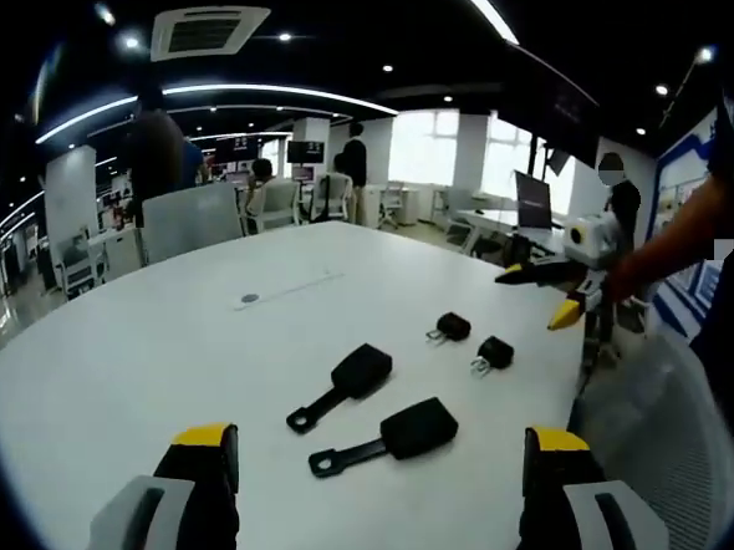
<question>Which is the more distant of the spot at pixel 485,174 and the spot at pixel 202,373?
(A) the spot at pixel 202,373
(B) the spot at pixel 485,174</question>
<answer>B</answer>
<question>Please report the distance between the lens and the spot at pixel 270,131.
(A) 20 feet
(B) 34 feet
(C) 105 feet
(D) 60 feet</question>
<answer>A</answer>
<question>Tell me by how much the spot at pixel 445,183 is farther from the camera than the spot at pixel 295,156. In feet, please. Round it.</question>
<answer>4 feet</answer>
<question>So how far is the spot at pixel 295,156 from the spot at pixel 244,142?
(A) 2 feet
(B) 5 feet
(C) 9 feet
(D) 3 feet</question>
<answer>D</answer>
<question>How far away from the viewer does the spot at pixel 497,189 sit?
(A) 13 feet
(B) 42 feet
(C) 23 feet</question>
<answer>A</answer>
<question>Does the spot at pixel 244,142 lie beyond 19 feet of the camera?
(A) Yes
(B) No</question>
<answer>B</answer>
